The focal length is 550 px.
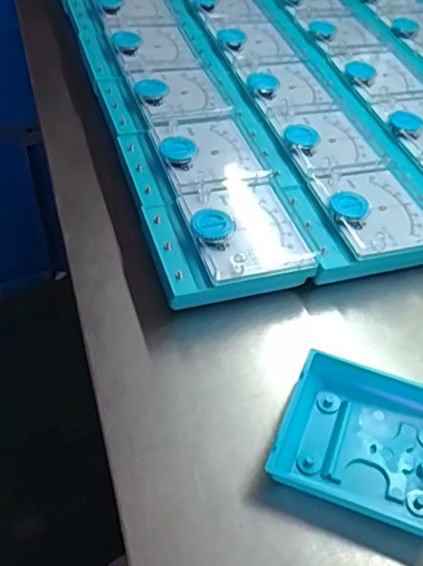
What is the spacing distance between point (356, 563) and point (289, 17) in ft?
2.045

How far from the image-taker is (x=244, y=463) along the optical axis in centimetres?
33.6

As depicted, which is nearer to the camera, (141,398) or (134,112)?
(141,398)

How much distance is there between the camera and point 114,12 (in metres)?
0.648

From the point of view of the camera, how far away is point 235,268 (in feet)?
1.277

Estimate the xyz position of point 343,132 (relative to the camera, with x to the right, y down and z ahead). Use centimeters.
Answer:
(12.8, -14.4, 53.0)

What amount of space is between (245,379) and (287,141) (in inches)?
9.28

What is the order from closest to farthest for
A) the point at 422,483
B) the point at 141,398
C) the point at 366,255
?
the point at 422,483 → the point at 141,398 → the point at 366,255

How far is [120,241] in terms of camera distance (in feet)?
1.488

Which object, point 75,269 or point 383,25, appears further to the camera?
point 383,25

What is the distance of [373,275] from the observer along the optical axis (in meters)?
0.447

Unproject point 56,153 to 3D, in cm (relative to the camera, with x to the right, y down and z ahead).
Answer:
(-15.4, -12.8, 55.9)

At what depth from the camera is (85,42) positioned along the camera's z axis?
618mm

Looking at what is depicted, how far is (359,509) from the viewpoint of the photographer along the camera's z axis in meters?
0.321

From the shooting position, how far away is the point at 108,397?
0.367 metres

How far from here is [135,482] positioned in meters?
0.327

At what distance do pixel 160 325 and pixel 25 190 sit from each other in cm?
97.2

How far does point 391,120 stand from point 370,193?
12.2 cm

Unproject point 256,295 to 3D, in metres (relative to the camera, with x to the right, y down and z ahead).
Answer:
(0.035, 0.010, 0.420)

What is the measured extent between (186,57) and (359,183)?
9.74 inches

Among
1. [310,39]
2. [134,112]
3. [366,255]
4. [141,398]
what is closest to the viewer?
[141,398]

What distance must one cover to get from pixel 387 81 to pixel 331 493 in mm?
449
